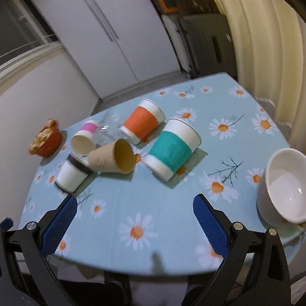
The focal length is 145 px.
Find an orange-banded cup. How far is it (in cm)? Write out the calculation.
Location: (142, 121)
Opposite edges: (125, 135), (158, 106)
Span in the image = √((158 - 125)² + (135 - 106)²) = 44 px
Real span ≈ 9.5 cm
Distance = focal length × real span / span in the image = 145 × 9.5 / 44 = 31.3 cm
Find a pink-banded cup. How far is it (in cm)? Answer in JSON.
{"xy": [85, 139], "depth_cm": 35.9}
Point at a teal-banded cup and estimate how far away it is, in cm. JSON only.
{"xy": [171, 151], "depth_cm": 21.6}
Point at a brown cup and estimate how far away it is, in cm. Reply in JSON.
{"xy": [112, 159], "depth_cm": 26.0}
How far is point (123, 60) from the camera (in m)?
1.28
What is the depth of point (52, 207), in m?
0.34
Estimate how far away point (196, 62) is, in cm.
85.6
